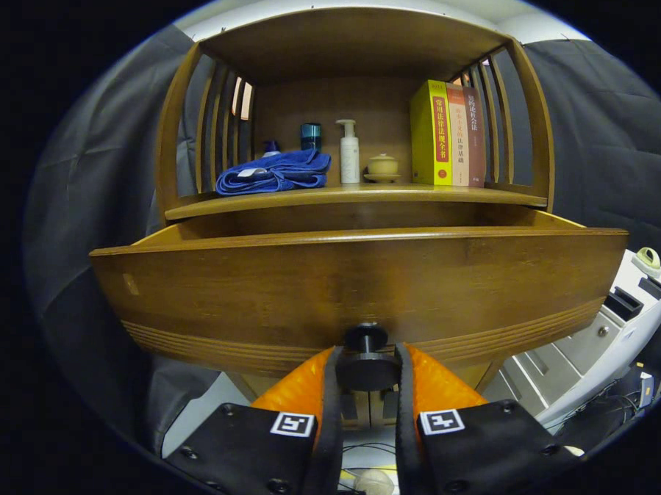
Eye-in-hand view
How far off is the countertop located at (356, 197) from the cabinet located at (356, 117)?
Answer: Approx. 17.2 in
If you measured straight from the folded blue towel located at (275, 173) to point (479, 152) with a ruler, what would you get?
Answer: Approx. 15.5 in
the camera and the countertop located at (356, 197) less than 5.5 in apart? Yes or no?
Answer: No
